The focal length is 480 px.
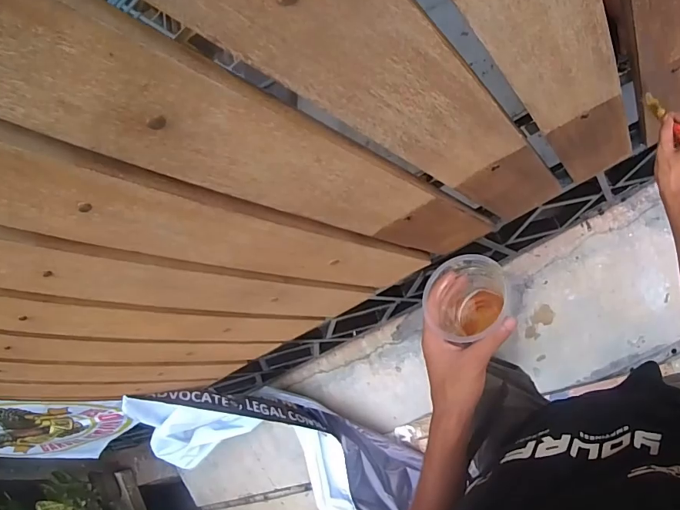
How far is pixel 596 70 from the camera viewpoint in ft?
1.653

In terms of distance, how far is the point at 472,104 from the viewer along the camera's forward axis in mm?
522

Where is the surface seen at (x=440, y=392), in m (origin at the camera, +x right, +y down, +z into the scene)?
(0.095, 0.139, 0.456)

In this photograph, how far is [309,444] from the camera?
169.2 cm

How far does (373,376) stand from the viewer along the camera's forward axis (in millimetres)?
1563

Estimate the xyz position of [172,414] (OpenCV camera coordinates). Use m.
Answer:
(-0.600, 0.518, 1.473)

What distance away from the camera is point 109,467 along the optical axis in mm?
2726

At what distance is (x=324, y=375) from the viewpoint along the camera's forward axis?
1.713 m

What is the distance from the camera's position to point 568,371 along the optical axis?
122.7 centimetres

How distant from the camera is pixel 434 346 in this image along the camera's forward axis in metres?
0.468

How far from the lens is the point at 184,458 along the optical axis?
167.1cm

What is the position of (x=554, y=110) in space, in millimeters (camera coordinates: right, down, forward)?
(283, -199, 574)
